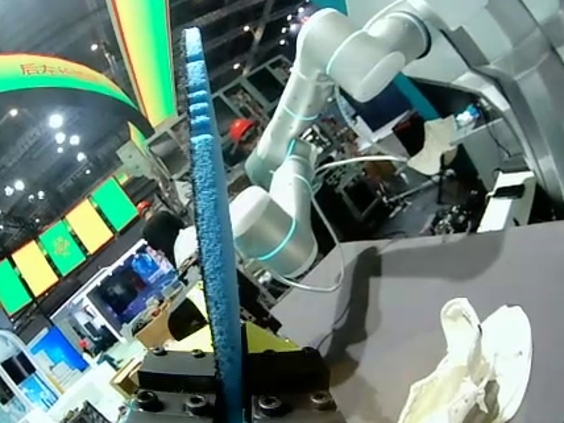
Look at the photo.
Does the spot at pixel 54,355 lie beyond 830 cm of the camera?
No
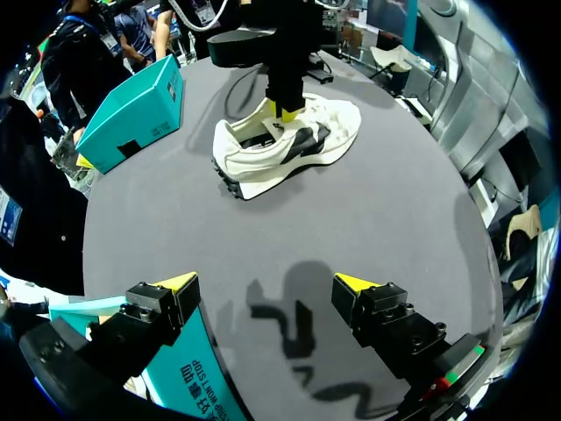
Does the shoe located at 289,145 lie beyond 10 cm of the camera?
Yes
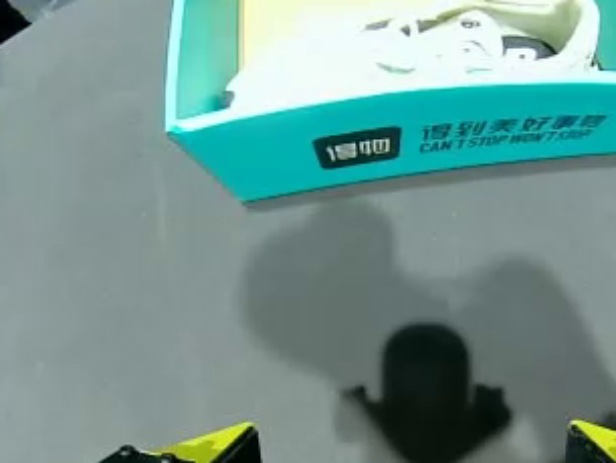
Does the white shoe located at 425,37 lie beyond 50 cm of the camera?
No
